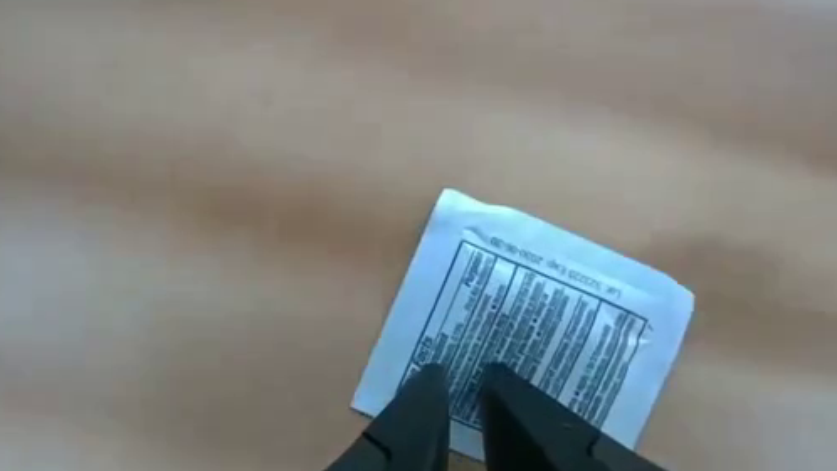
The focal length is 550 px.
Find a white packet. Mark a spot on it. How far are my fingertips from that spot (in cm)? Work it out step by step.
Where the fingertips would meet: pixel (472, 384), depth ≈ 10.9 cm
White packet: pixel (521, 298), depth ≈ 10.4 cm
Ahead = object depth - fingertip depth = 10.4 - 10.9 = -0.5 cm
Right of the fingertips ≈ 0.9 cm
Down from the fingertips ≈ -1.7 cm
Distance = sqrt(ahead^2 + right^2 + down^2) = sqrt((-0.5)^2 + 0.9^2 + (-1.7)^2) = 2.0 cm
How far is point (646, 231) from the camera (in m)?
0.110
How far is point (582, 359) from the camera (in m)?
0.105
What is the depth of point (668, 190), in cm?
11.0
